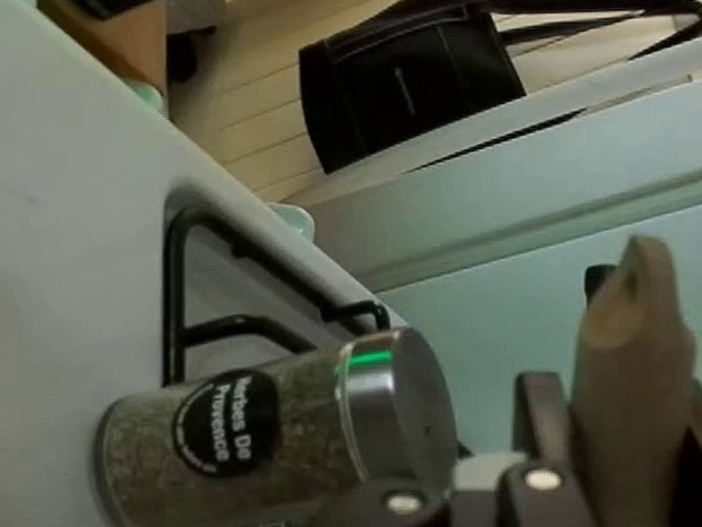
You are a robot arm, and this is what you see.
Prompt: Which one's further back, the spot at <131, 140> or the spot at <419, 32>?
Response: spot at <419, 32>

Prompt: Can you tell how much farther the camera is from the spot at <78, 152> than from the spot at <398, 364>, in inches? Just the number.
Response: 2.4

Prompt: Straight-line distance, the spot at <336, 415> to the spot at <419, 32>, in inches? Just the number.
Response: 54.5

